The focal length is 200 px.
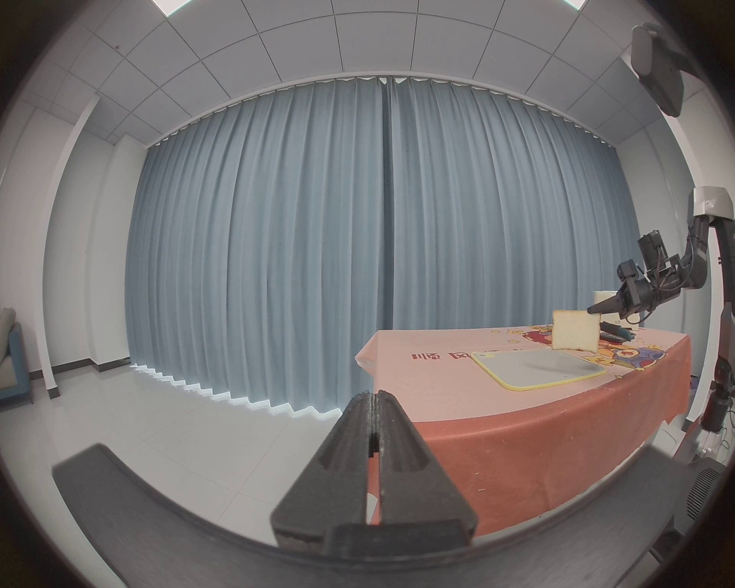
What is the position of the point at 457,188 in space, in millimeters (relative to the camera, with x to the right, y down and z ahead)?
(629, -727, 1233)

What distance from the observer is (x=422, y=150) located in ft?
4.029

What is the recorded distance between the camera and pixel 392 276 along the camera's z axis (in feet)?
4.100

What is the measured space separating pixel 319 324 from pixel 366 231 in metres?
0.677

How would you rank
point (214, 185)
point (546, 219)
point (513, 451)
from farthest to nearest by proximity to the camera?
point (214, 185)
point (546, 219)
point (513, 451)

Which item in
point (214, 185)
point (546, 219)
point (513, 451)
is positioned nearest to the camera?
point (513, 451)

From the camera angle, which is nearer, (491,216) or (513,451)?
(513,451)

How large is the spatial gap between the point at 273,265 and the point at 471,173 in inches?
62.21

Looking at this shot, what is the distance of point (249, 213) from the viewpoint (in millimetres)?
1307

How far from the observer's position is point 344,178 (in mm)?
1271

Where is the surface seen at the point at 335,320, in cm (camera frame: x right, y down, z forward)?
(-20.9, 18.2, 129.7)

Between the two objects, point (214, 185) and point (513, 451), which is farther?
point (214, 185)

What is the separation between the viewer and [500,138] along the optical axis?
1224 mm

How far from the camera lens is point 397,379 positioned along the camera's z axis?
0.330 m

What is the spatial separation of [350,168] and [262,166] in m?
0.729

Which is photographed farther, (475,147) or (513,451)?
(475,147)

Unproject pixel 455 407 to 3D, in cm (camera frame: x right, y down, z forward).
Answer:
(11.5, 15.1, 22.8)

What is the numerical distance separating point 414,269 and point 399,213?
0.375 m

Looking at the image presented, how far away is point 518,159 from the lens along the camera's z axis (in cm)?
121.0

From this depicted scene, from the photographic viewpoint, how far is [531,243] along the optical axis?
119.8cm

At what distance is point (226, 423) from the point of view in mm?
1046

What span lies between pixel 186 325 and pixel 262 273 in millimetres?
938

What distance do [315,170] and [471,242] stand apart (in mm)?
1210
